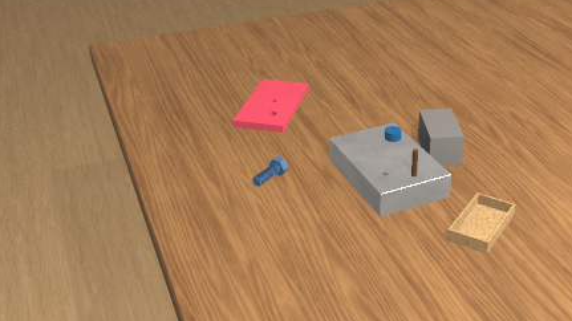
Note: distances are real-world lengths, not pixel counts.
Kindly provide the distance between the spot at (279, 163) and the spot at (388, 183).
13.4 cm

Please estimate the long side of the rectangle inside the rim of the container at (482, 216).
7.1 cm

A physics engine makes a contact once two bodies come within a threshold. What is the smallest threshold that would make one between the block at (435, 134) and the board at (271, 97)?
16.5 cm

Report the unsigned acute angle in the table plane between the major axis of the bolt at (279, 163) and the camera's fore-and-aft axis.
40 degrees

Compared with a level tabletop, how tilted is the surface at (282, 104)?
1 degree

